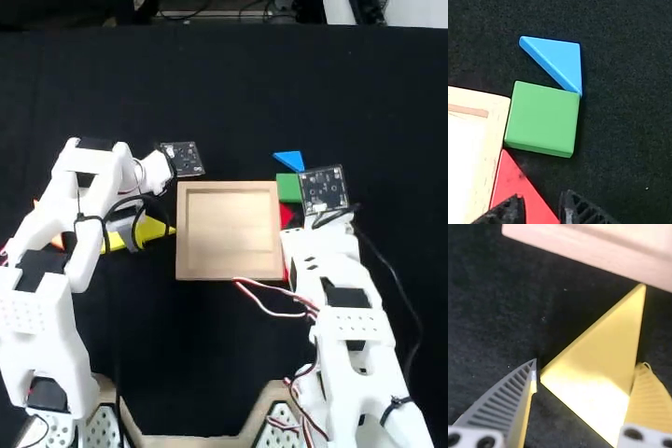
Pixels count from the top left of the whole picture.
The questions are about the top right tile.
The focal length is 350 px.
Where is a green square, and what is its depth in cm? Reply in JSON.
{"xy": [543, 119], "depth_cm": 17.9}
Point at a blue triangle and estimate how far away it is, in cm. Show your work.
Pixel: (559, 59)
Endpoints: (545, 71), (573, 43)
Size in pixels = √((573 − 545)² + (71 − 43)²) = 40 px
Physical size ≈ 2.3 cm
Distance from the camera = focal length × physical size / size in pixels = 350 × 2.3 / 40 = 20.1 cm
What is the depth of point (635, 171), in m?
0.18
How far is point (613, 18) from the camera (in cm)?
22.1
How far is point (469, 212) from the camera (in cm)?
16.2
